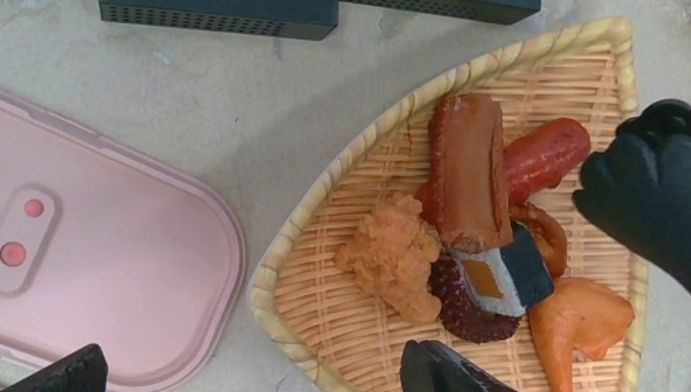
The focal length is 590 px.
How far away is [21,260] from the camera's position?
233 mm

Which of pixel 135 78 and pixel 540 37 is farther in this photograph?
pixel 540 37

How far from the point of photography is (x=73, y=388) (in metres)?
0.112

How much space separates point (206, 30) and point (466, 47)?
13.2cm

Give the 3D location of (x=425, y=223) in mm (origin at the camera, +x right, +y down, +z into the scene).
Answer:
(33, 12, 251)

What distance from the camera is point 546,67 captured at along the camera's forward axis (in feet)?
0.965

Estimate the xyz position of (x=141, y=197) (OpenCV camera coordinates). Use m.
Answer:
(-0.090, 0.001, 0.253)

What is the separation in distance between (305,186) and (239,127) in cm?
4.1

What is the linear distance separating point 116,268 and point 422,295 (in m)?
0.135

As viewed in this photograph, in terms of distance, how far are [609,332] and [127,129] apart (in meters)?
0.254

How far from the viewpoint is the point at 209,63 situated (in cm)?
26.8

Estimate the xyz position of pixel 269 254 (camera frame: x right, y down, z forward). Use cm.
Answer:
(-2.8, 2.1, 21.1)

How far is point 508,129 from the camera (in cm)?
30.0

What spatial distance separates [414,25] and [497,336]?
0.528ft

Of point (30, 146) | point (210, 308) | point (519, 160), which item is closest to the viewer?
point (30, 146)

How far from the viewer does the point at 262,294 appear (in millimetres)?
205

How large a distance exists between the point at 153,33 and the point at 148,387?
157 millimetres

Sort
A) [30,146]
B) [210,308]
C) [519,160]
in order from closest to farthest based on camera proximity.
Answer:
[30,146] < [210,308] < [519,160]

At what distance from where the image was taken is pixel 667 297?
359 millimetres

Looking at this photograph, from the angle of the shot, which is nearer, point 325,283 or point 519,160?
point 325,283

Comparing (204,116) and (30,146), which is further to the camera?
(204,116)

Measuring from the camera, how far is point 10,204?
233 millimetres

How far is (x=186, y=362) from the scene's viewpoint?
25.6 cm
